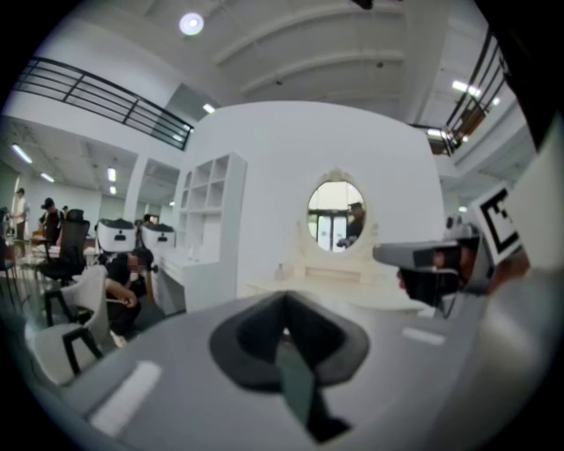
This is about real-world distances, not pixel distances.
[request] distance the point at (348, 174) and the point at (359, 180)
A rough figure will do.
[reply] Around 0.09 m, point to point.
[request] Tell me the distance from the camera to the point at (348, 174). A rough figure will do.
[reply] About 0.93 m.
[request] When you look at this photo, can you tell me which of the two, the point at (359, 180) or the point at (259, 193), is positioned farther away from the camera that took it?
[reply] The farther one is the point at (259, 193).
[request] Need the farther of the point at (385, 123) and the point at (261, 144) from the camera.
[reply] That would be the point at (261, 144).
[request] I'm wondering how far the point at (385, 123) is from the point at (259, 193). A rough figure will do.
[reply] Best guess: 1.38 m.
